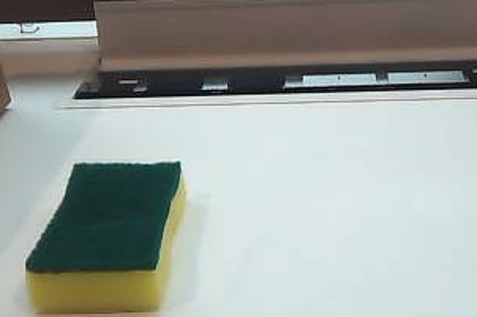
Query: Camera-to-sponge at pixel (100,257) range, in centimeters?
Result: around 37.6 cm
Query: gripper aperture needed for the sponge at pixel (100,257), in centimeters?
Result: around 7.1 cm
